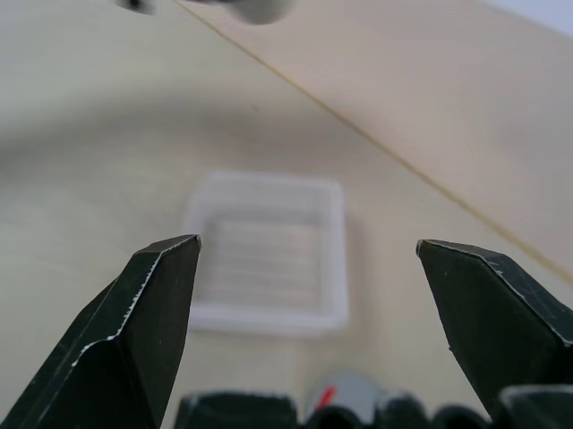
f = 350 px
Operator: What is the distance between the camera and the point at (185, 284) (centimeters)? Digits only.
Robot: 9.0
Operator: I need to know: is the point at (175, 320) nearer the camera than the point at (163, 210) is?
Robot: yes
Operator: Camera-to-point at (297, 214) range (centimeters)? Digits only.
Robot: 26.7
